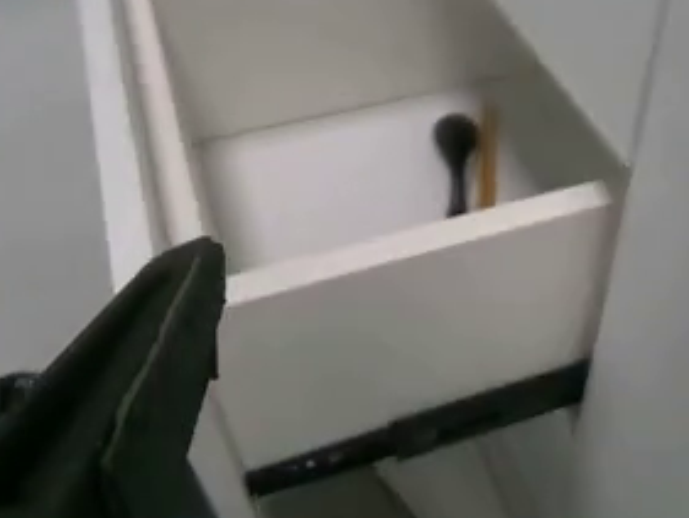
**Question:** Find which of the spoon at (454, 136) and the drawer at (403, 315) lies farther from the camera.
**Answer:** the spoon

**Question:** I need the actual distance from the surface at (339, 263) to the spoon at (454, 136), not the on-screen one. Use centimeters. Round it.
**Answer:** 26 cm

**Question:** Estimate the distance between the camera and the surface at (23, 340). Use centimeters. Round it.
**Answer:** 116 cm

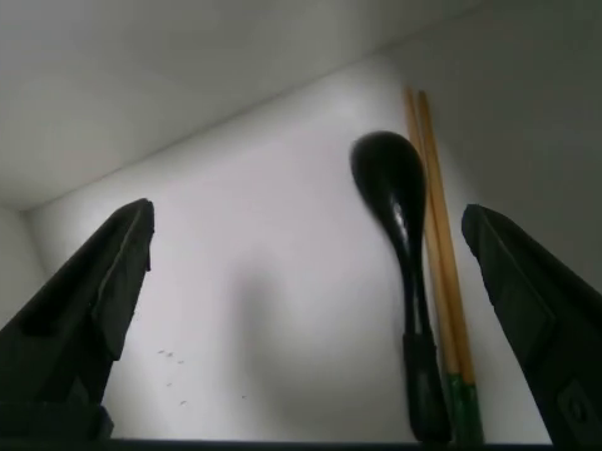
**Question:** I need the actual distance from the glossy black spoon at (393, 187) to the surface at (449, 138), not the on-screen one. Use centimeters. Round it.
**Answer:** 7 cm

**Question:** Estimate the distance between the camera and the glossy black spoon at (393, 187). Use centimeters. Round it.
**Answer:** 22 cm

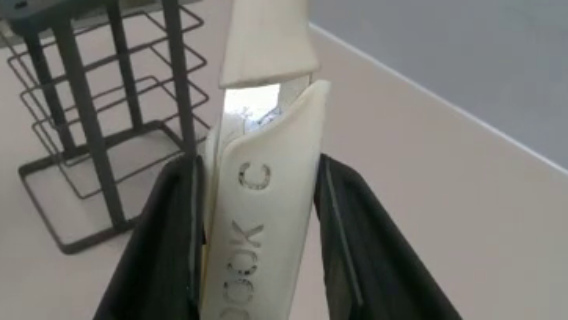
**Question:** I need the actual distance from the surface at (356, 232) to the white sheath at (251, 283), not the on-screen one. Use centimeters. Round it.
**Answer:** 3 cm

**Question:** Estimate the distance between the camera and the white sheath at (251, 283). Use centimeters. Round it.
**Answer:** 12 cm

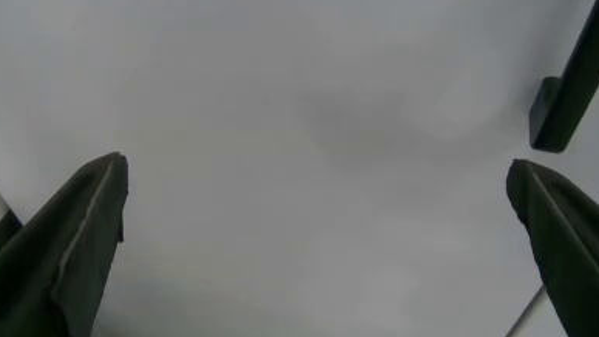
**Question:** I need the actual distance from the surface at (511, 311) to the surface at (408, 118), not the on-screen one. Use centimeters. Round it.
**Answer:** 15 cm

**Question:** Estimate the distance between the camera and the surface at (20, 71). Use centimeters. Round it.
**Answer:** 30 cm

